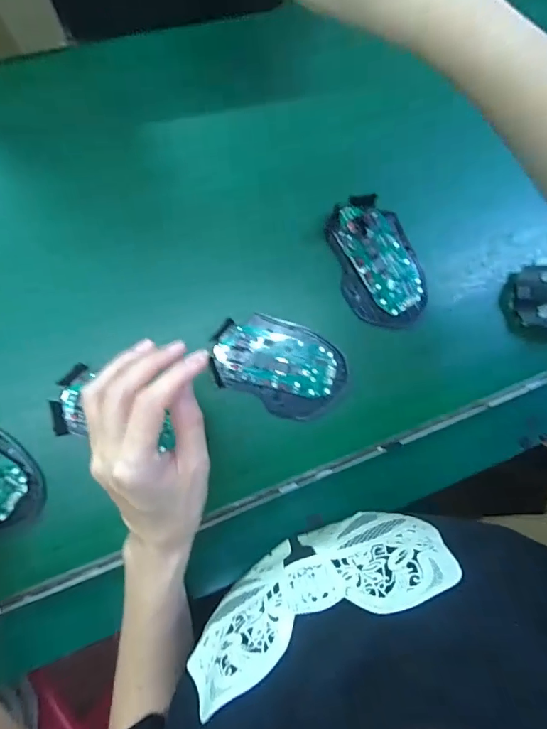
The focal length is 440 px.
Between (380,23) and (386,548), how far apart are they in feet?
0.918

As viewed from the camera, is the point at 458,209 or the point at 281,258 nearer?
the point at 458,209

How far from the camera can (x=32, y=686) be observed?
59.9 centimetres

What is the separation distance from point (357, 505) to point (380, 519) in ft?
0.443

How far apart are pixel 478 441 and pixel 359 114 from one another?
1.204 feet

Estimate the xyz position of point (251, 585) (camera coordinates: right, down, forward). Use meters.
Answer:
(-0.014, 0.143, 0.286)

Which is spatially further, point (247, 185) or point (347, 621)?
point (247, 185)

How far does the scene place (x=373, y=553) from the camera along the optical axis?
266 mm

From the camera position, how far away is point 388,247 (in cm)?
38.1

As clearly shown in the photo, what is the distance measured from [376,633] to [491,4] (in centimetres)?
31.6

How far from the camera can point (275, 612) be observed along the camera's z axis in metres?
0.258

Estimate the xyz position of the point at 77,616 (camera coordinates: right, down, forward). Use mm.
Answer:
(-154, 198, 346)

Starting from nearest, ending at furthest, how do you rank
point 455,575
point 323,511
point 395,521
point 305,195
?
point 455,575
point 395,521
point 323,511
point 305,195

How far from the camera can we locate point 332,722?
20.1 centimetres

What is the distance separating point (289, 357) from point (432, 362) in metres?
0.227

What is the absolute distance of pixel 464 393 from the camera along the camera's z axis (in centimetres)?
48.9

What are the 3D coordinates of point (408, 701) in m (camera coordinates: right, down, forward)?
(0.060, 0.150, 0.195)

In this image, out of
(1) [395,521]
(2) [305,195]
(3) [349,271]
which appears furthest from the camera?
(2) [305,195]

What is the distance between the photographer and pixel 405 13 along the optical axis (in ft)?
0.679

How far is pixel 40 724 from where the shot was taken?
0.591m

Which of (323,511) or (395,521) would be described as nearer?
(395,521)

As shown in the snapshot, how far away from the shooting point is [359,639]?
0.229 meters

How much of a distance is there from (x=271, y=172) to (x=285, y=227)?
6.5 centimetres
